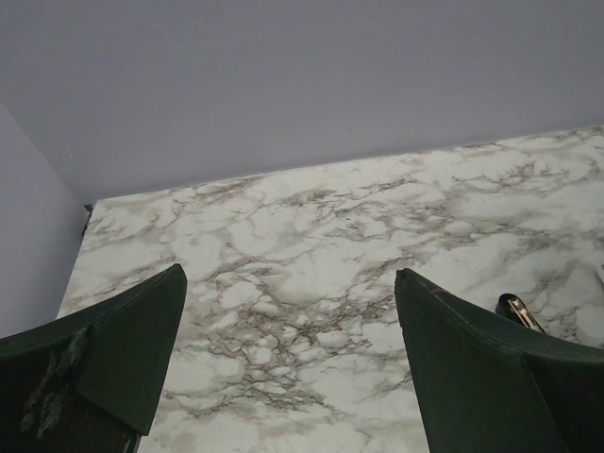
How far is the spot at pixel (565, 402) from where the picture was taken?
Options: 5.4 cm | 2.6 cm
5.4 cm
Tell me how far into the scene the spot at pixel (274, 222) sits, measured from the camera.
Options: 96.2 cm | 60.9 cm
60.9 cm
Which one is deeper in the image, the spot at pixel (467, 327) or the spot at pixel (18, 152)?
Options: the spot at pixel (467, 327) | the spot at pixel (18, 152)
the spot at pixel (18, 152)
what is distance between the spot at pixel (396, 330) and the spot at pixel (28, 49)
Options: 61.6 cm | 130.5 cm | 276.5 cm
61.6 cm
